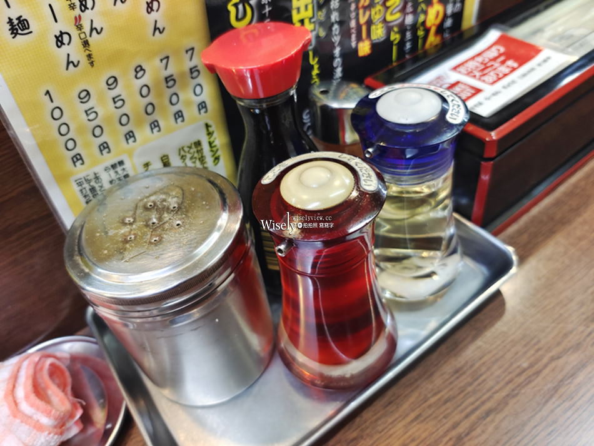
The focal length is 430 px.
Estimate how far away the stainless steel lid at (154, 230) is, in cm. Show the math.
Opposite edges: (66, 234), (244, 233)
Physical span ≈ 6.8 cm
Span in the image = √((244 − 66)² + (234 − 233)²) = 178 px
Distance = focal length × physical span / span in the image = 430 × 6.8 / 178 = 16.4 cm
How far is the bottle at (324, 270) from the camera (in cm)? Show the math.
Opposite edges: (315, 152), (333, 389)
Physical span ≈ 10.7 cm
Span in the image = √((333 − 315)² + (389 − 152)²) = 238 px
Distance = focal length × physical span / span in the image = 430 × 10.7 / 238 = 19.3 cm
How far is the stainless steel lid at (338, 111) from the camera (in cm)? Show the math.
Opposite edges: (338, 80), (338, 145)
Physical span ≈ 3.8 cm
Span in the image = 145 − 80 = 65 px
Distance = focal length × physical span / span in the image = 430 × 3.8 / 65 = 25.1 cm
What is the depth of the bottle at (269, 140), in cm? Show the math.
Opposite edges: (209, 44), (278, 293)
Physical span ≈ 13.3 cm
Span in the image = √((278 − 209)² + (293 − 44)²) = 258 px
Distance = focal length × physical span / span in the image = 430 × 13.3 / 258 = 22.2 cm
